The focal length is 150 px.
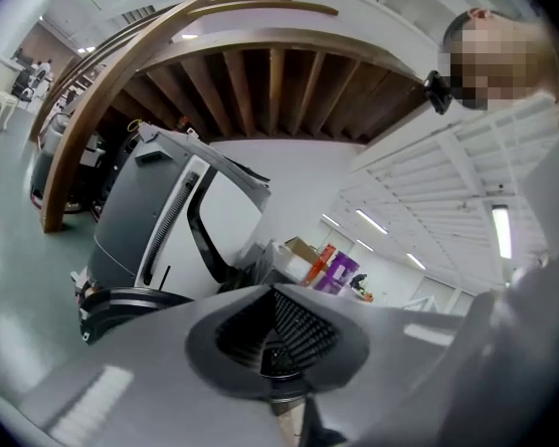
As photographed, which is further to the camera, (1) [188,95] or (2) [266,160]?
(2) [266,160]

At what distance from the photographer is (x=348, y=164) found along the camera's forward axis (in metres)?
1.837

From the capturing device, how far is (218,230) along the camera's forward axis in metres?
0.556

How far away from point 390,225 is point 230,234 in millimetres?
4572

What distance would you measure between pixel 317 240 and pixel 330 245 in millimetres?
5913

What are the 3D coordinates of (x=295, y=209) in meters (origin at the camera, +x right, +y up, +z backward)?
(0.191, 0.170, -1.830)

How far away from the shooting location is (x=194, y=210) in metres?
0.501

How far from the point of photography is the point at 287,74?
2.710 feet

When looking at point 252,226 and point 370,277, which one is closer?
point 252,226

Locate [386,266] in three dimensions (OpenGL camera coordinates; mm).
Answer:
(4346, -1802, -5464)

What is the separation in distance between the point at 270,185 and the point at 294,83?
109.0cm

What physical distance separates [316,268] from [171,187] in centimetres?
85.3

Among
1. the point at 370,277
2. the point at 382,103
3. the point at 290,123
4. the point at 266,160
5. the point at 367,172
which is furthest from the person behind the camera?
the point at 370,277

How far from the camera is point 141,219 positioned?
0.444 m

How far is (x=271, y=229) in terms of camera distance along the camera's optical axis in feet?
5.975

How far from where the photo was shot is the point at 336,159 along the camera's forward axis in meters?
1.804

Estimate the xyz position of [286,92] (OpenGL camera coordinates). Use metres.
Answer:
(0.074, 1.101, -1.021)

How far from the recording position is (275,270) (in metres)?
0.461

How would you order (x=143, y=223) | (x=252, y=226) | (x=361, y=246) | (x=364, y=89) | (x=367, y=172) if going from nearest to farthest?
(x=143, y=223), (x=252, y=226), (x=364, y=89), (x=367, y=172), (x=361, y=246)

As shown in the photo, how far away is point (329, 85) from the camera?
35.10 inches

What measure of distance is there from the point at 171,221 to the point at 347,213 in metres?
5.265

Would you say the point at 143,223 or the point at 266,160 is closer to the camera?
the point at 143,223

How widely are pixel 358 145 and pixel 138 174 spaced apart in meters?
2.310
